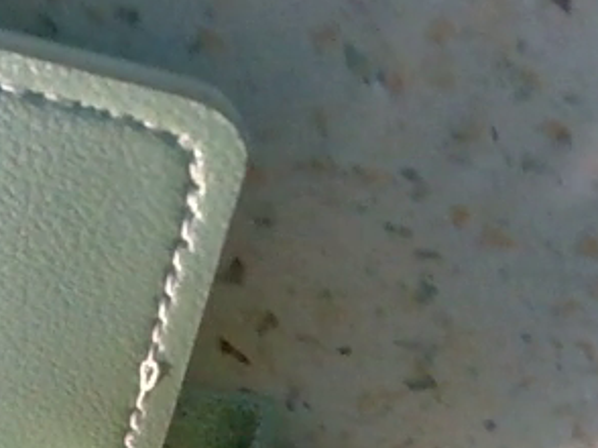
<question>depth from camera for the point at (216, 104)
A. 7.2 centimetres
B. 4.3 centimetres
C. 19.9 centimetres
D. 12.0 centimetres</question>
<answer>A.</answer>
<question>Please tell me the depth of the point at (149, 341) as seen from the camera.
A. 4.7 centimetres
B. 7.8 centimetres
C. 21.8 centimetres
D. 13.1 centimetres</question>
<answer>B.</answer>
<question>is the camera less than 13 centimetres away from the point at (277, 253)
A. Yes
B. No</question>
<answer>A.</answer>
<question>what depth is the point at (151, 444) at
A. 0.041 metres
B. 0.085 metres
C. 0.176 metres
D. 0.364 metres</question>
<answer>B.</answer>
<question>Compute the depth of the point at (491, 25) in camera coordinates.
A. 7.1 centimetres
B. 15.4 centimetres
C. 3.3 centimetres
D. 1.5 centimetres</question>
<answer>A.</answer>
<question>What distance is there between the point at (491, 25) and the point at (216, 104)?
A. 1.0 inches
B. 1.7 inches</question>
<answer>A.</answer>
